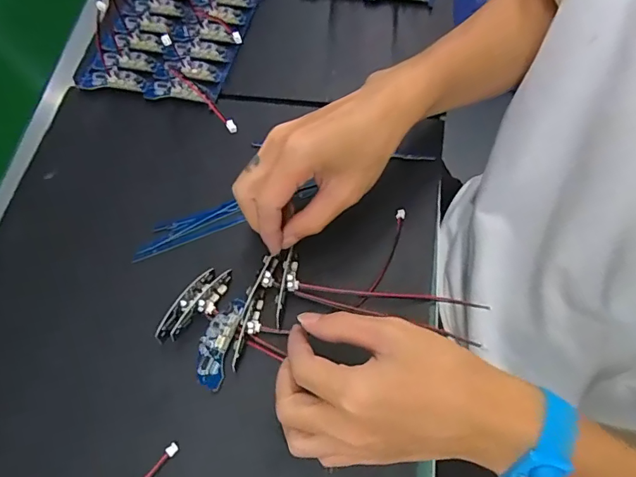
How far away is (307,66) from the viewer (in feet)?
1.505

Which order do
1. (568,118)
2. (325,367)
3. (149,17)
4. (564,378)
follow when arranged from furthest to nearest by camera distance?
(149,17), (564,378), (568,118), (325,367)

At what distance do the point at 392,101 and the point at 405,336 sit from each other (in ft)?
0.504

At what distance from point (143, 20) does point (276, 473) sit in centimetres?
44.3

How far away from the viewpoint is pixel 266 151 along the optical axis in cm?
30.8

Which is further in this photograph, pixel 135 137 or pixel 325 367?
pixel 135 137

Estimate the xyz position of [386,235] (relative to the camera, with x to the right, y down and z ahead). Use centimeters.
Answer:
(5.5, -0.2, 38.0)

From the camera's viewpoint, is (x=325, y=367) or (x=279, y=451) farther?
(x=279, y=451)

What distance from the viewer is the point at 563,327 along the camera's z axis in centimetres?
37.6

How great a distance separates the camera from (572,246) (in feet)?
1.118

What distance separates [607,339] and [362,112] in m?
0.243

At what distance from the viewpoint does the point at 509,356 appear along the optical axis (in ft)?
1.387

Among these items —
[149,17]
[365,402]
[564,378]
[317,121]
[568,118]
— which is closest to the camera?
[365,402]

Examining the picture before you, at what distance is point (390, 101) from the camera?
31.3 cm

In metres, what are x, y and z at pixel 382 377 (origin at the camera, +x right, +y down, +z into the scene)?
(0.035, 0.075, 0.252)

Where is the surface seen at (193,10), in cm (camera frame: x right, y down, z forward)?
(-12.8, -23.6, 48.5)

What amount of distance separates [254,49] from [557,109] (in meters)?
0.285

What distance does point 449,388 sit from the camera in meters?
0.249

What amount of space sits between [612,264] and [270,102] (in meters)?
0.309

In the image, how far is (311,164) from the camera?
29.1 cm

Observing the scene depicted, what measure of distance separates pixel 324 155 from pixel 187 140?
0.196 metres

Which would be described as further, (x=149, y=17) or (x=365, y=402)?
(x=149, y=17)

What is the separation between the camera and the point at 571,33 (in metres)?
0.310
